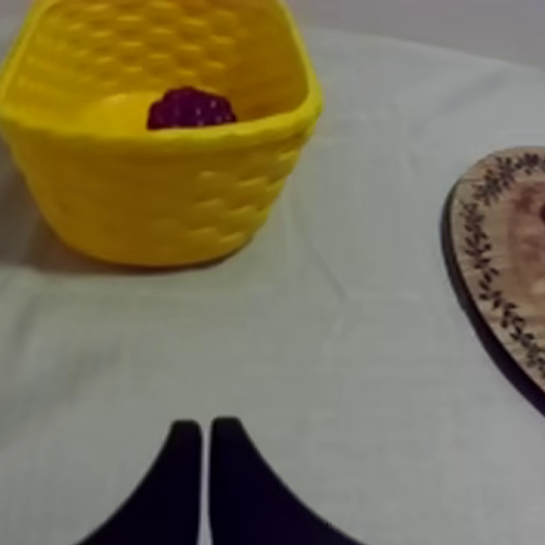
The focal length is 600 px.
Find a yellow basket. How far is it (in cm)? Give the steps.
Pixel: (137, 203)
Opposite edges: (0, 134), (311, 134)
Size in pixels = 311 - 0 = 311 px
Real size: about 17.1 cm
Distance from the camera = focal length * real size / size in pixels = 600 * 17.1 / 311 = 33.0 cm
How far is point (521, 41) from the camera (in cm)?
60.5
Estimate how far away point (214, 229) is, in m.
0.351
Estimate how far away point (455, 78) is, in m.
0.577
